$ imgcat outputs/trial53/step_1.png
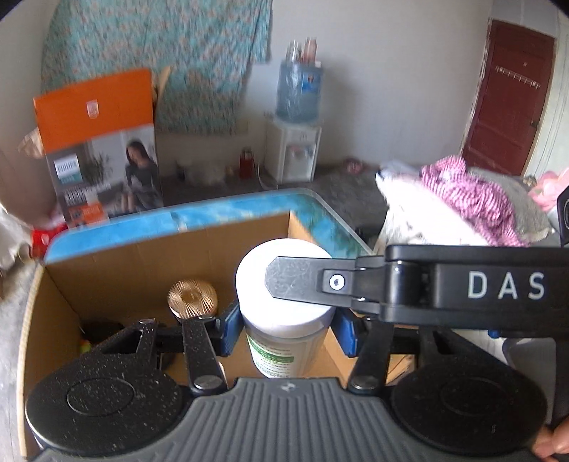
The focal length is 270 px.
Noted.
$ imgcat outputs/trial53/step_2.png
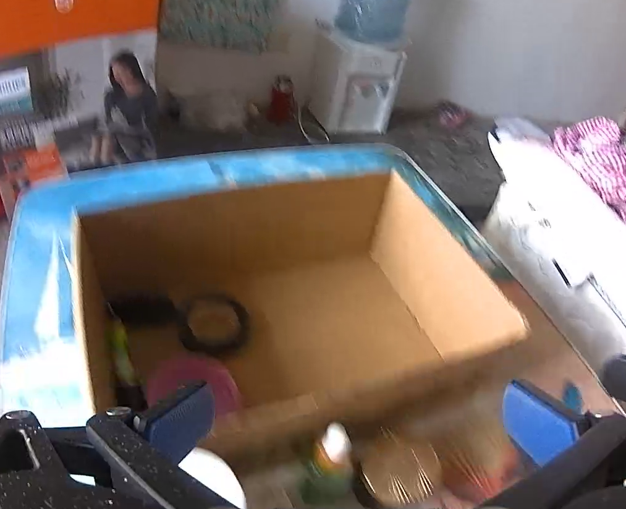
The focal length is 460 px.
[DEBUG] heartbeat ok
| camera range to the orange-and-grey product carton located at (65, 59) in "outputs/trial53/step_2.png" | 87 cm |
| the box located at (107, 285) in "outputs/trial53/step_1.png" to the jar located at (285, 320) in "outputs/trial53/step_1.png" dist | 26 cm |
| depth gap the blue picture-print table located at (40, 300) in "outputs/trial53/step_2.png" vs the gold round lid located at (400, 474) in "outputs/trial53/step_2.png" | 12 cm |
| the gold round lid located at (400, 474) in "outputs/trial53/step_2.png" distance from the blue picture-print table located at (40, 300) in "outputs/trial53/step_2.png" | 38 cm |
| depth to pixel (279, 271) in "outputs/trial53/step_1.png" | 11 cm |
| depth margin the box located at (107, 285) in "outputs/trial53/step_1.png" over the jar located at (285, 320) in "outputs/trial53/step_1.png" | 16 cm |
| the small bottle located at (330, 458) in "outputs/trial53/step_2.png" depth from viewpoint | 27 cm |
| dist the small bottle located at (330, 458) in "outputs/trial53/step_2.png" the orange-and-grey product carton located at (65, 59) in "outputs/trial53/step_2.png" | 101 cm |
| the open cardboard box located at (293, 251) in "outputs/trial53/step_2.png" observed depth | 49 cm |
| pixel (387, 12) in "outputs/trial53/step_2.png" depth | 151 cm |
